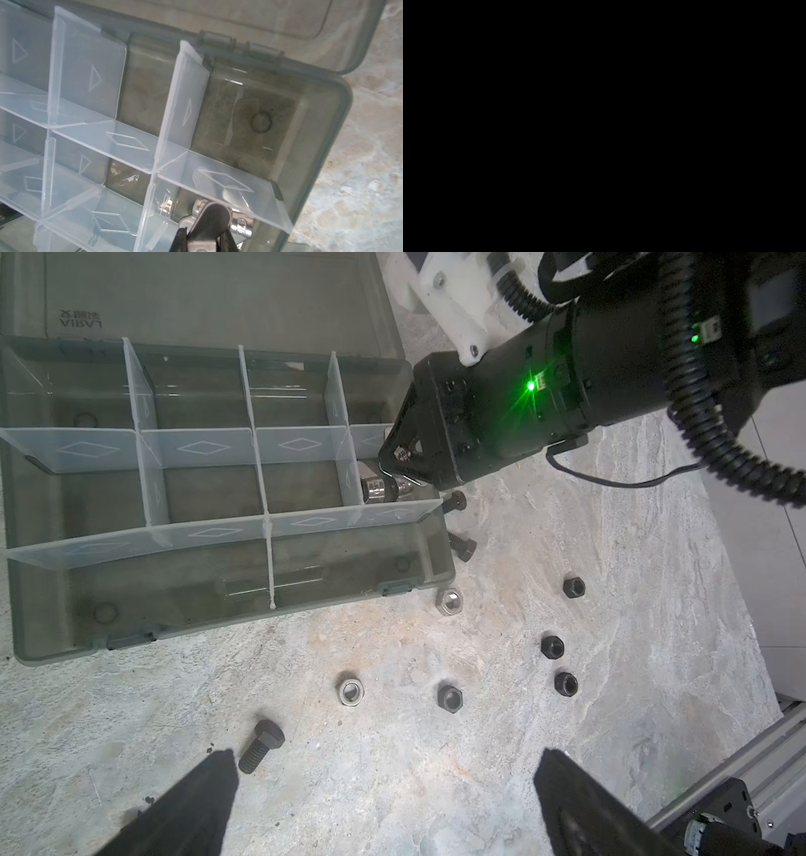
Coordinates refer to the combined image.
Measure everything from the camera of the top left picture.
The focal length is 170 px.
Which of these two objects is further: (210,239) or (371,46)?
(371,46)

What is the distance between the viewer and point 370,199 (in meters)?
0.114

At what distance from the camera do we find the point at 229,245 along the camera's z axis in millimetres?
72

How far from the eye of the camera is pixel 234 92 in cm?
12.9

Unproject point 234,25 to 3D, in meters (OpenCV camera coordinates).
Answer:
(0.023, -0.065, 0.126)

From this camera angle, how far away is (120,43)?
0.473 feet

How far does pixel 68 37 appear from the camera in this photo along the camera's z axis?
11.3 cm

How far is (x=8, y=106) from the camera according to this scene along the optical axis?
120mm

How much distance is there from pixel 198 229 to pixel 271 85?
0.099m

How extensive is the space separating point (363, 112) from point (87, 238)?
0.204m

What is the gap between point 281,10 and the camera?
117 millimetres

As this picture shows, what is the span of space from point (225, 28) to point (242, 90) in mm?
43

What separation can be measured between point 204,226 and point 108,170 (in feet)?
0.411

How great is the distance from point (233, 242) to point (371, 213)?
11.2 cm

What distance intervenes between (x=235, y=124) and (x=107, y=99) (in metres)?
0.110

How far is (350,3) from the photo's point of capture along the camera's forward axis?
10.9 centimetres

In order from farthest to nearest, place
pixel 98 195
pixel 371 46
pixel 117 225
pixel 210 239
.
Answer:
pixel 98 195 → pixel 117 225 → pixel 371 46 → pixel 210 239

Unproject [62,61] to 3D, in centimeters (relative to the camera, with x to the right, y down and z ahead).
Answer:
(-8.9, -3.8, 11.6)

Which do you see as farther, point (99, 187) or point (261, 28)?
point (99, 187)

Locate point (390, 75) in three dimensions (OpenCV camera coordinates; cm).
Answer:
(11.6, -2.8, 10.7)

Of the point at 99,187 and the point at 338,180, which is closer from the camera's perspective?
the point at 338,180

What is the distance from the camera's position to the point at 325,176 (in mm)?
120

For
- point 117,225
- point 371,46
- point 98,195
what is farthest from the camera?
point 98,195
